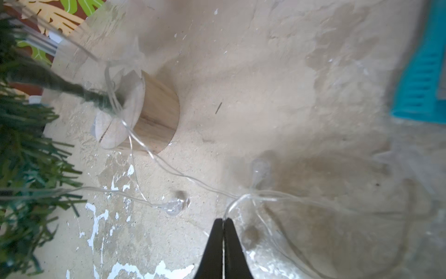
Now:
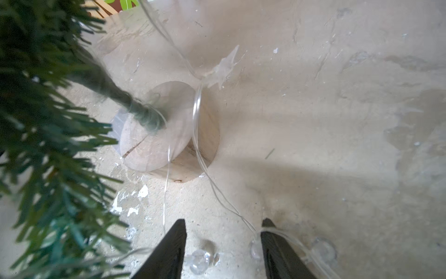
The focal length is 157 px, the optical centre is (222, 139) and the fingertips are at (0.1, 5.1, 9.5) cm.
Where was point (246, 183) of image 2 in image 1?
[203, 138]
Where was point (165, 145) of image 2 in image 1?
[125, 121]
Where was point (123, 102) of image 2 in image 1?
[76, 93]
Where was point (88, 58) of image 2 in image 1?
[26, 60]
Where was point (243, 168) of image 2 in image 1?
[200, 127]
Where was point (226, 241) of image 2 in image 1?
[193, 187]
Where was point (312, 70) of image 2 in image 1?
[246, 21]
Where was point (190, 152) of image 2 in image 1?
[146, 122]
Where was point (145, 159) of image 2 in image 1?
[113, 137]
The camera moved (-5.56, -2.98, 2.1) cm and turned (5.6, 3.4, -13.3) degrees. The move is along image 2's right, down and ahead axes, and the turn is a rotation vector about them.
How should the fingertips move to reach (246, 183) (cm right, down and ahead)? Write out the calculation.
In image 1: (203, 138)
Lens distortion: small
Without the rotation = (203, 138) rotated by (-5.6, -3.4, 13.3) degrees = (192, 148)
Shift in x = 192 - 246 = -54 px
Pixels from centre = 192 - 222 = -30 px
Depth = (focal length × move right - pixels from centre × move ahead) / shift = (157 × (-5.56) - (-30) × 2.1) / (-54) = (-872.92 - (-63)) / (-54) = -809.92 / (-54) = 15.0 cm
Right of the camera ≈ 2.3 cm
Down from the camera ≈ 4.0 cm
From the fingertips = (right, down, depth) - fingertips = (2.3, 4.0, 15.0) - (0.1, 5.1, 9.5) = (2.2, -1.1, 5.5) cm
Is that point where the fingertips would close? no
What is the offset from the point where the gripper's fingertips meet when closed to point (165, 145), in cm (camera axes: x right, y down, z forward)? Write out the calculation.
In image 1: (125, 121)
Lens distortion: small
Without the rotation = (125, 121) rotated by (-5.6, -3.4, 13.3) degrees = (118, 112)
Shift in x = 118 - 165 = -47 px
Pixels from centre = 118 - 222 = -104 px
Depth = (focal length × move right - pixels from centre × move ahead) / shift = (157 × (-5.56) - (-104) × 2.1) / (-47) = (-872.92 - (-218.4)) / (-47) = -654.52 / (-47) = 13.9 cm
Right of the camera = (x - centre x) × depth / focal length = (165 - 222) × 13.9 / 157 = -5.0 cm
Down from the camera = (y - centre y) × depth / focal length = (145 - 139) × 13.9 / 157 = 0.5 cm
From the fingertips = (right, down, depth) - fingertips = (-5.0, 0.5, 13.9) - (0.1, 5.1, 9.5) = (-5.1, -4.6, 4.4) cm
Is that point where the fingertips would close? no
